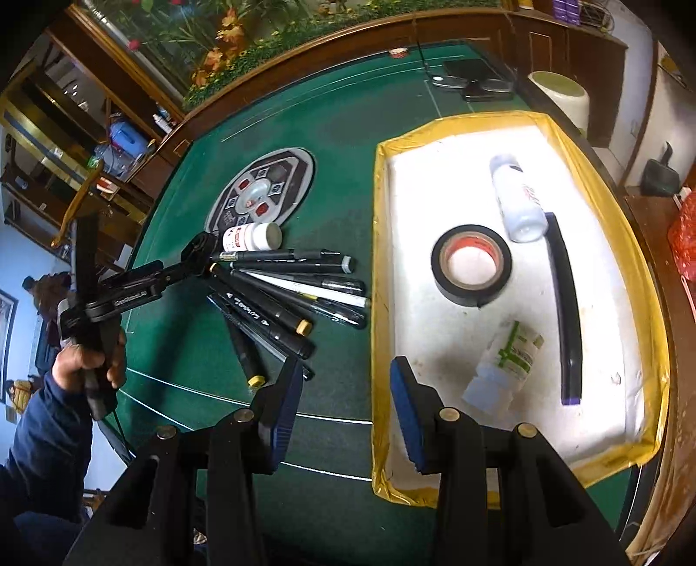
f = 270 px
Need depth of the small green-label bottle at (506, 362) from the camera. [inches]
5.0 inches
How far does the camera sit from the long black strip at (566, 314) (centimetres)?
13.8 centimetres
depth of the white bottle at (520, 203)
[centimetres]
15.8 centimetres
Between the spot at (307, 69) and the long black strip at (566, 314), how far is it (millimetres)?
1375 millimetres
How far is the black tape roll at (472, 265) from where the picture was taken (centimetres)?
18.7 centimetres
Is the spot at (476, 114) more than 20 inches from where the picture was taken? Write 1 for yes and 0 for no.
0
